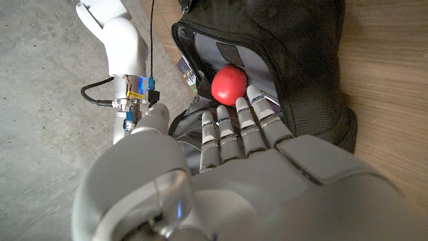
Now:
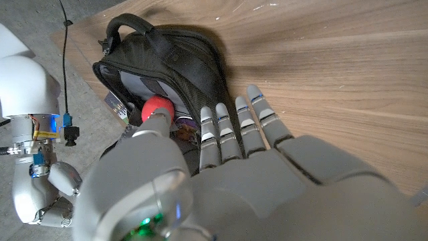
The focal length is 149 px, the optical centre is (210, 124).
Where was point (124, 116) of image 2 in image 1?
[192, 83]
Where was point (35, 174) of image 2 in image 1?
[127, 128]
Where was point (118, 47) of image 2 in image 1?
[198, 4]
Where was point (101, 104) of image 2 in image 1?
[173, 68]
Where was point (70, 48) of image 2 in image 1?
[154, 12]
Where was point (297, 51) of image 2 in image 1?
out of view
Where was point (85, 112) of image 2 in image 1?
[161, 74]
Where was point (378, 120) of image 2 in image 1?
out of view
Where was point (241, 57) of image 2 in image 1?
[382, 9]
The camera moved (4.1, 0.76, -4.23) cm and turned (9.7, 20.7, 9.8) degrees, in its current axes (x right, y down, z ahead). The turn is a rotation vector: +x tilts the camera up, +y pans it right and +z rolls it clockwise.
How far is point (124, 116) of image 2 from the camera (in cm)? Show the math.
Same point in image 1: (192, 83)
Lens distortion: small
Corrected for the turn = (192, 83) rotated by (-9.7, -20.7, -9.8) degrees = (128, 115)
Shift in x = 128 − 124 = 4 px, too small to triangulate
Depth by eye ≈ 68.2 cm
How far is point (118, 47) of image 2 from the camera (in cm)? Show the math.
Same point in image 1: (198, 4)
Lens distortion: small, but non-square pixels can throw off triangulation
Depth by eye ≈ 31.4 cm
